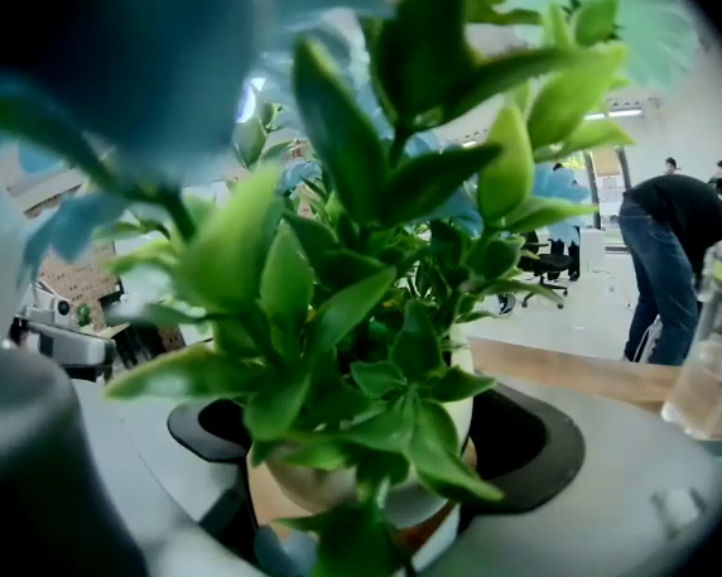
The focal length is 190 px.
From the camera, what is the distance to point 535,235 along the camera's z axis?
5.552 ft

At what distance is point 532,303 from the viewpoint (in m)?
1.597

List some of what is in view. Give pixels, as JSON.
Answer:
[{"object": "cream pot", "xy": [415, 503]}]

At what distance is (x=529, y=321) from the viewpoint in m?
1.357

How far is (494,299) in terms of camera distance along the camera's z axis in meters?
1.553
